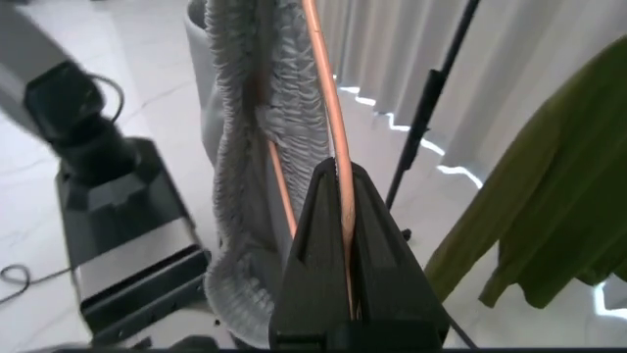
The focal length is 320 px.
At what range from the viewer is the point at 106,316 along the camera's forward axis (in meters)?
0.364

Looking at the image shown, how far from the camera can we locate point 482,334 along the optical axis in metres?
1.038

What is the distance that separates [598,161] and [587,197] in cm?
8.0

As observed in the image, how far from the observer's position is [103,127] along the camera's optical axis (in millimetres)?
433

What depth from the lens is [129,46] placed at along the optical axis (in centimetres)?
224.7

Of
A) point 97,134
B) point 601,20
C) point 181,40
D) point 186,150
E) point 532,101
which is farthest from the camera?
point 181,40

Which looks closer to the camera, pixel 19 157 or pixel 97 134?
pixel 97 134

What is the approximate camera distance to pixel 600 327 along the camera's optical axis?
1.080m

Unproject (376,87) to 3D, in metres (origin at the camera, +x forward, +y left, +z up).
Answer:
(1.887, -0.384, 0.527)

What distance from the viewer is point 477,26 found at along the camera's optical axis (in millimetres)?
1288

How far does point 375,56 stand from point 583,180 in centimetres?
149.3

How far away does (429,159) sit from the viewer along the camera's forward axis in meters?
1.639

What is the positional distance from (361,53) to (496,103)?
83.5 centimetres

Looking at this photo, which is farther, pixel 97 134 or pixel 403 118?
pixel 403 118

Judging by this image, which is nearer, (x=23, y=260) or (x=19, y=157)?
(x=23, y=260)

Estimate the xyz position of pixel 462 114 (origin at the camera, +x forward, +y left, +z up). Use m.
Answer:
(1.480, -0.708, 0.291)

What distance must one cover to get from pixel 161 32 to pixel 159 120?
117.7cm

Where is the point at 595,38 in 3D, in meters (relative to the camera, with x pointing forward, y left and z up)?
(0.989, -0.898, 0.436)

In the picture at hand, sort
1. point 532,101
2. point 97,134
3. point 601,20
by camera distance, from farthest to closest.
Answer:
point 532,101 → point 601,20 → point 97,134

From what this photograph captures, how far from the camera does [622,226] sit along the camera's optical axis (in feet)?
1.595

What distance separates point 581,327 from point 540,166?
1021 millimetres

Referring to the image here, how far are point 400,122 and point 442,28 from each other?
0.538m

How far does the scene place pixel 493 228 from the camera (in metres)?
0.529
